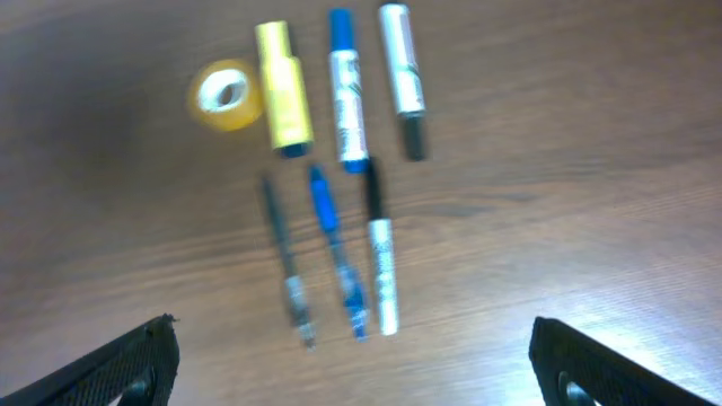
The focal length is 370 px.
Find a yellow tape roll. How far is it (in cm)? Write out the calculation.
Location: (223, 95)
Edge pixels: (217, 61), (230, 130)
Apparent size = √((230 - 217)² + (130 - 61)²) = 70 px
True size ≈ 5.8 cm
Distance = focal length × true size / apparent size = 370 × 5.8 / 70 = 30.7 cm
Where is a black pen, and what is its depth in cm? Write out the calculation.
Location: (379, 221)
Edge pixels: (374, 158), (389, 334)
Apparent size = √((389 - 374)² + (334 - 158)²) = 177 px
True size ≈ 13.8 cm
Distance = focal length × true size / apparent size = 370 × 13.8 / 177 = 28.8 cm
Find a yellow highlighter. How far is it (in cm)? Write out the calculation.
Location: (284, 91)
Edge pixels: (272, 21), (295, 157)
Apparent size = √((295 - 272)² + (157 - 21)²) = 138 px
True size ≈ 11.8 cm
Distance = focal length × true size / apparent size = 370 × 11.8 / 138 = 31.6 cm
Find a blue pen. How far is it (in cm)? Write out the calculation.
Location: (352, 288)
Edge pixels: (313, 164), (365, 335)
Apparent size = √((365 - 313)² + (335 - 164)²) = 179 px
True size ≈ 14.0 cm
Distance = focal length × true size / apparent size = 370 × 14.0 / 179 = 28.9 cm
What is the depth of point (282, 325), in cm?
28.9
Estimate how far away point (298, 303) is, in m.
0.288
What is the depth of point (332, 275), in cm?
29.1
